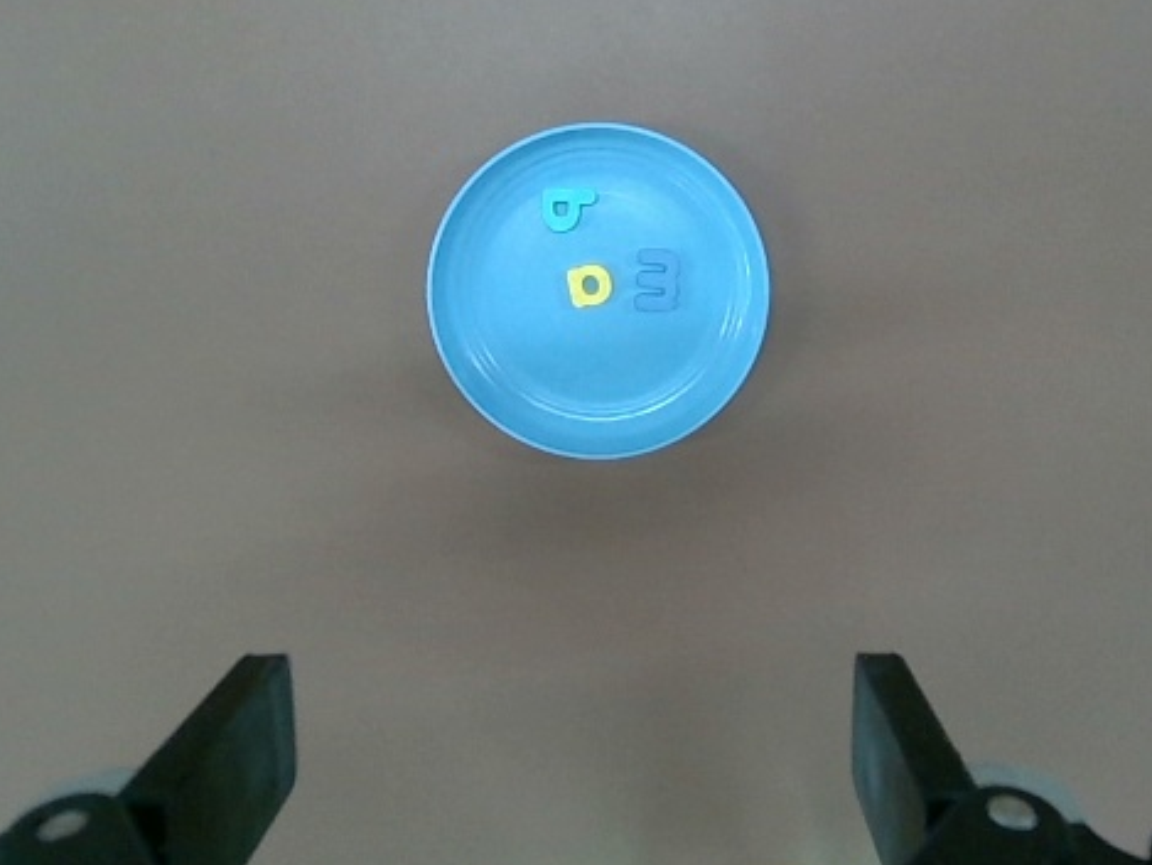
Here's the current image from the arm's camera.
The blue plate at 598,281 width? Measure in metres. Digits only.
0.196
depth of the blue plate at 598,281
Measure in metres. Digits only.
0.566
